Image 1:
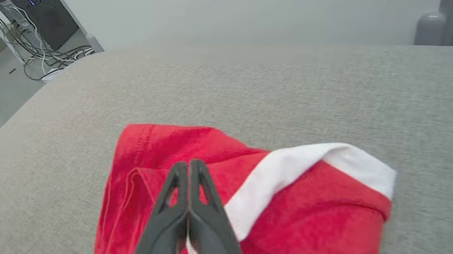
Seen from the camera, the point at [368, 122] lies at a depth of twenty-five centimetres.
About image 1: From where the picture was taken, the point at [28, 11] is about one hundred twenty-two centimetres away.
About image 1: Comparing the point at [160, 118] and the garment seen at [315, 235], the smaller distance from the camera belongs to the garment seen at [315, 235].
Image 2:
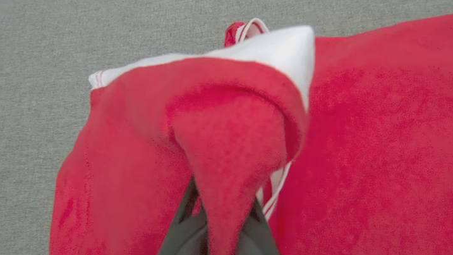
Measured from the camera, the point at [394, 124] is twenty centimetres away.
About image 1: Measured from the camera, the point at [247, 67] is thirty-five centimetres away.
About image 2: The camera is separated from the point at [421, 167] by nineteen centimetres.
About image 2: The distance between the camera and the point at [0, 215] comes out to twenty-two centimetres.
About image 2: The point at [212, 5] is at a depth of twenty-eight centimetres.
